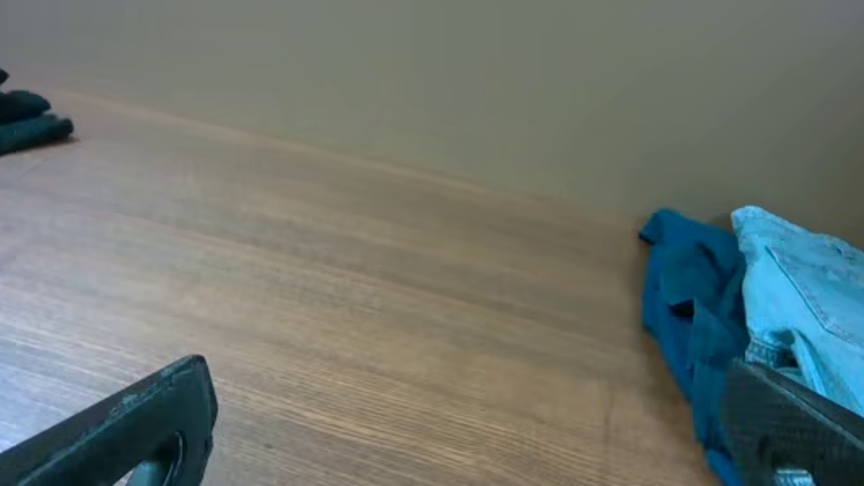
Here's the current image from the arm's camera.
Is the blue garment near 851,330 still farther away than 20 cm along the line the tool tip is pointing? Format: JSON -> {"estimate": true}
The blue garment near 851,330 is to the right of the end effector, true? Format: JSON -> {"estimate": true}
